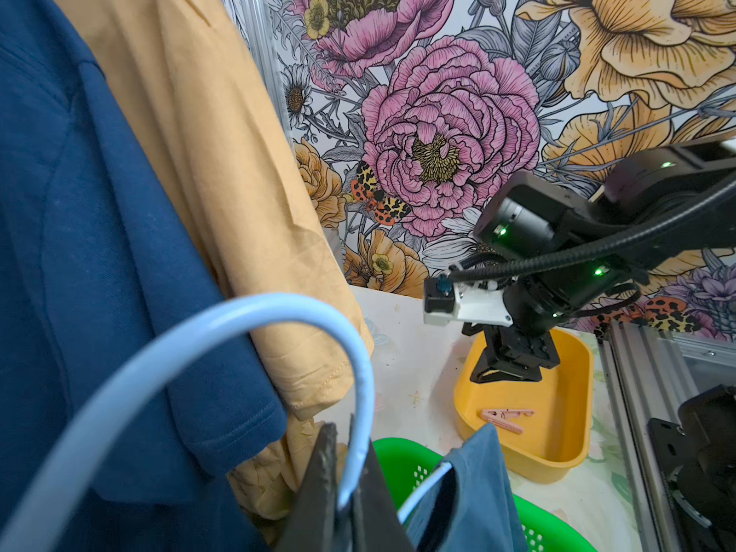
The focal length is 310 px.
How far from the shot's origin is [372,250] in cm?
82.2

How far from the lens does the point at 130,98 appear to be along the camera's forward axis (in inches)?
5.19

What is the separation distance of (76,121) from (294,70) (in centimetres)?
65.3

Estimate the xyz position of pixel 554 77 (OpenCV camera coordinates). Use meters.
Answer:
(0.292, -0.294, 0.502)

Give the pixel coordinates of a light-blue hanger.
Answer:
(210,319)

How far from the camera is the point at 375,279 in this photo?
2.845ft

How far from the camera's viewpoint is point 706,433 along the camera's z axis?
13.93 inches

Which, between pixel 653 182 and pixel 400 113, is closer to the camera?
pixel 653 182

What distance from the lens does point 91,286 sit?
13.2cm

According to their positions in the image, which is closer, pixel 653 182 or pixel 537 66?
pixel 653 182

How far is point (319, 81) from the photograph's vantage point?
0.648 m

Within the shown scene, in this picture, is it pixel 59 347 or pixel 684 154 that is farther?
pixel 684 154

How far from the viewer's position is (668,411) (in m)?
0.508

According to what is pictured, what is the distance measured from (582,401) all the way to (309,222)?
492 mm

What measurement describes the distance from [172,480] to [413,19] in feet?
2.182

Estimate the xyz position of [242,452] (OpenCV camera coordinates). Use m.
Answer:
(-0.080, 0.104, 0.193)

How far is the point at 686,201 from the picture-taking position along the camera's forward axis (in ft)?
0.729

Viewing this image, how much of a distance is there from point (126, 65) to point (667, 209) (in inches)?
13.27
